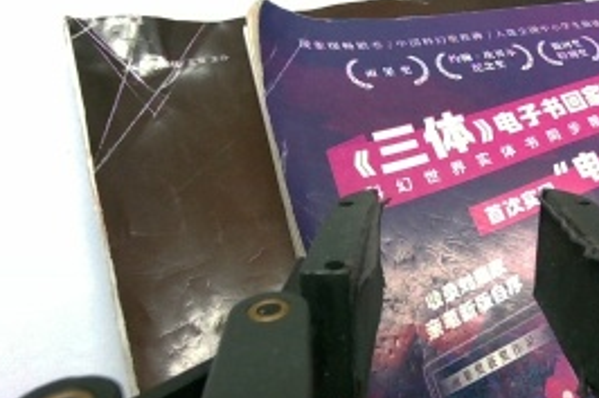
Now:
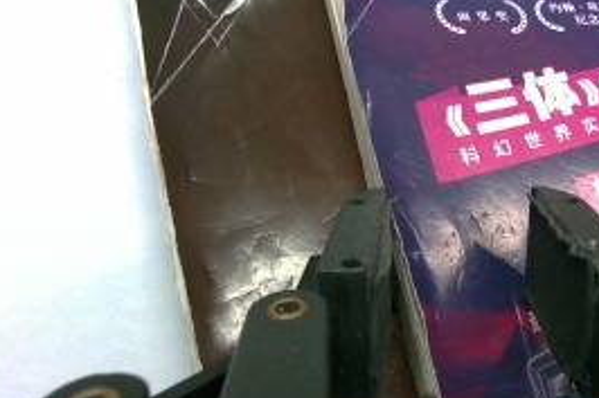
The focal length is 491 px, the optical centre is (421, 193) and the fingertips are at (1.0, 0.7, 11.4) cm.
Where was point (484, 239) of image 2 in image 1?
[388, 262]
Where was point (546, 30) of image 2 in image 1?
[445, 79]
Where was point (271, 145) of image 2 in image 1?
[202, 198]
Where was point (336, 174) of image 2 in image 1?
[261, 219]
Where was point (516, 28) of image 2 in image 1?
[419, 79]
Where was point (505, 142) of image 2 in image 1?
[406, 180]
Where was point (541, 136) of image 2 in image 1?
[439, 172]
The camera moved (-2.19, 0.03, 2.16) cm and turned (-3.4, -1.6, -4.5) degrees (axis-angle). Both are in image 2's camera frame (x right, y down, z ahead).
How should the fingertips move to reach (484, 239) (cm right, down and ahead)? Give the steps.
Same point in image 1: (388, 262)
Lens distortion: small
With the camera's turn undone = (388, 262) rotated by (3.4, 1.6, 4.5) degrees = (398, 230)
Shift in x = 398 − 484 = -86 px
Pixels from centre = 398 − 421 = -23 px
Depth = (focal length × move right − pixels from centre × move ahead) ÷ shift = (491 × (-2.19) − (-23) × 2.16) ÷ (-86) = (-1075.29 − (-49.68)) ÷ (-86) = -1025.61 ÷ (-86) = 11.9 cm
Right of the camera = (x − centre x) × depth ÷ focal length = (484 − 421) × 11.9 ÷ 491 = 1.5 cm
Down from the camera = (y − centre y) × depth ÷ focal length = (239 − 193) × 11.9 ÷ 491 = 1.1 cm
Offset = (right, down, depth) − fingertips = (1.5, 1.1, 11.9) − (1.0, 0.7, 11.4) = (0.5, 0.4, 0.5) cm
Between the fingers? maybe
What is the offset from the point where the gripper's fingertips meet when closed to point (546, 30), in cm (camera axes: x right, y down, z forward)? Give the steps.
Same point in image 1: (445, 79)
Lens distortion: small
With the camera's turn undone = (445, 79) rotated by (3.4, 1.6, 4.5) degrees = (469, 50)
Shift in x = 469 − 546 = -77 px
Pixels from centre = 469 − 421 = 48 px
Depth = (focal length × move right − pixels from centre × move ahead) ÷ shift = (491 × (-2.19) − 48 × 2.16) ÷ (-77) = (-1075.29 − 103.68) ÷ (-77) = -1178.97 ÷ (-77) = 15.3 cm
Right of the camera = (x − centre x) × depth ÷ focal length = (546 − 421) × 15.3 ÷ 491 = 3.9 cm
Down from the camera = (y − centre y) × depth ÷ focal length = (30 − 193) × 15.3 ÷ 491 = -5.1 cm
Offset = (right, down, depth) − fingertips = (3.9, -5.1, 15.3) − (1.0, 0.7, 11.4) = (2.9, -5.8, 3.9) cm
Between the fingers? no
